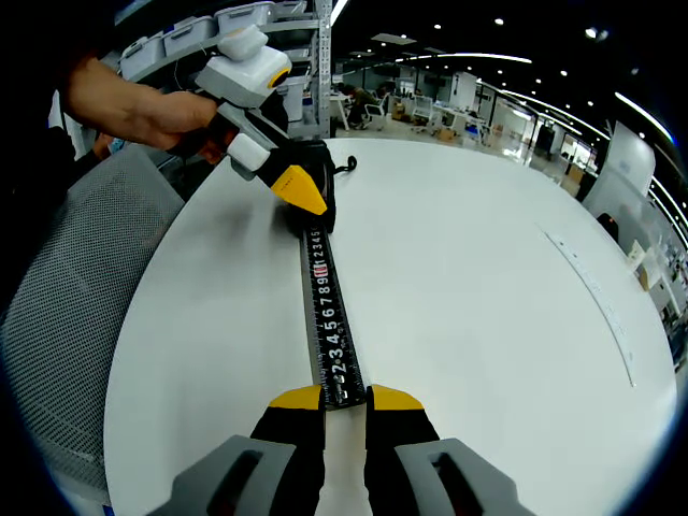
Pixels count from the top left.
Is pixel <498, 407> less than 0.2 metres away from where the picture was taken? Yep.
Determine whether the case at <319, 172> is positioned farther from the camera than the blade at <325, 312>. Yep.
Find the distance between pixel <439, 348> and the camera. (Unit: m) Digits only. 0.145
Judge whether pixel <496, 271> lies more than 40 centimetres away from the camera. Nope.
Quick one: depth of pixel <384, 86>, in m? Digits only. 3.635
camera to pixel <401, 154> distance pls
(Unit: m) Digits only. 0.427
